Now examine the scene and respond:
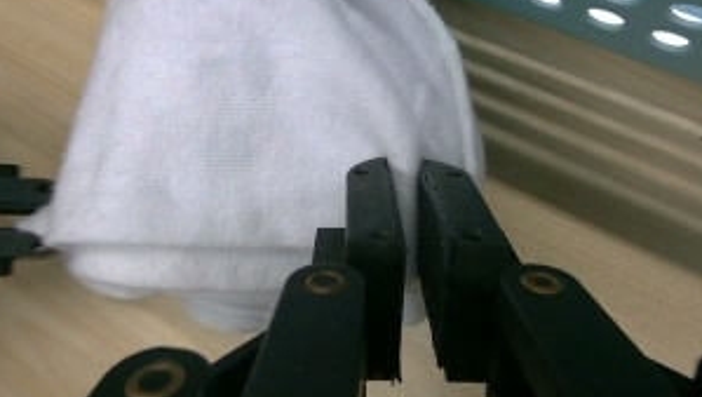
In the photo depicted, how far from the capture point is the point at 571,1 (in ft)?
0.385

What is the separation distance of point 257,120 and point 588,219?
0.307 feet

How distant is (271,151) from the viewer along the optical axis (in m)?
0.099

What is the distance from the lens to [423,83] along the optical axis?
0.324ft

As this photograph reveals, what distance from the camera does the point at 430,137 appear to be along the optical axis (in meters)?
0.098

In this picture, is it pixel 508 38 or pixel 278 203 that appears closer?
pixel 278 203

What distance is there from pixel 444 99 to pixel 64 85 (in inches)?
6.43

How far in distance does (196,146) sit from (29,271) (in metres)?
0.136

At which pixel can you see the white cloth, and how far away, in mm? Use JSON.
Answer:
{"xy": [250, 90], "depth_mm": 100}

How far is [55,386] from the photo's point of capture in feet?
0.614

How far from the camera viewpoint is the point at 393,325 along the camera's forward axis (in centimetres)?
7.4

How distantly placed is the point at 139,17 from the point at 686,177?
0.456 ft

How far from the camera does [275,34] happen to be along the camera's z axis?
0.101 meters

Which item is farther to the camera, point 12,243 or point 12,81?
point 12,81

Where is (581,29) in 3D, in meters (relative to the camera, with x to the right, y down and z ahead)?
(0.061, -0.045, 0.131)

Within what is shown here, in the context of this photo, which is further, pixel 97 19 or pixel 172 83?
pixel 97 19

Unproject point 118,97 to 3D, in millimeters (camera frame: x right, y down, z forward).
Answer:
(-48, -21, 105)

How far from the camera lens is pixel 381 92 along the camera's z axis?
9.7 cm
